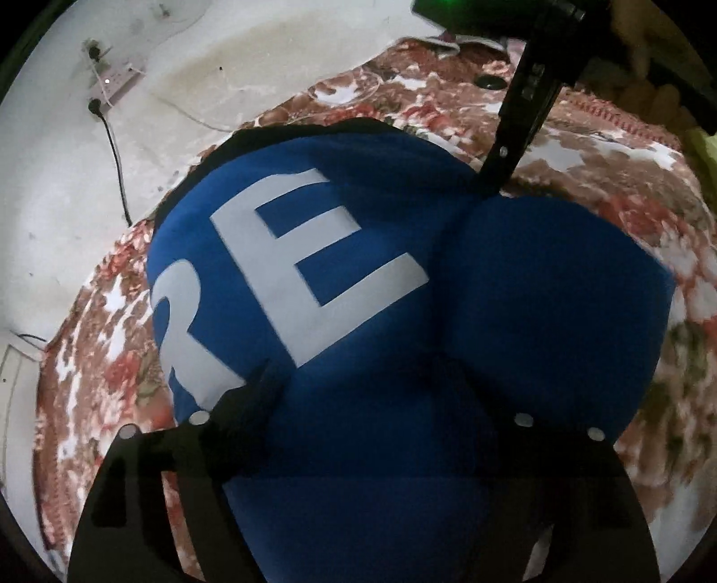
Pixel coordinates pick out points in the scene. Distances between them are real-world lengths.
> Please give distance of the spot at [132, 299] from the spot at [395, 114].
63.3 centimeters
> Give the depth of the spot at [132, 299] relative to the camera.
39.5 centimeters
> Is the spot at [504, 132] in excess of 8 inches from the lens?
no
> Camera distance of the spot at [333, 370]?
10.3 centimeters
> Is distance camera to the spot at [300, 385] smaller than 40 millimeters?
no
